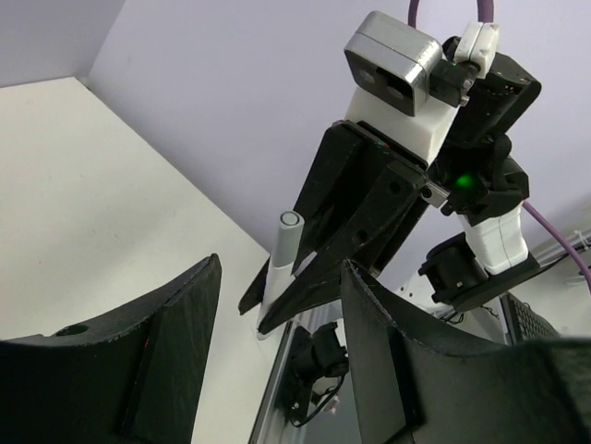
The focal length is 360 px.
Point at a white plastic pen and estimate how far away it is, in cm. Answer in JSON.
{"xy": [283, 253], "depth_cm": 17.8}
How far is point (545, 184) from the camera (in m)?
0.770
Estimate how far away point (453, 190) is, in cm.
30.6
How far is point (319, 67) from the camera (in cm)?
72.5
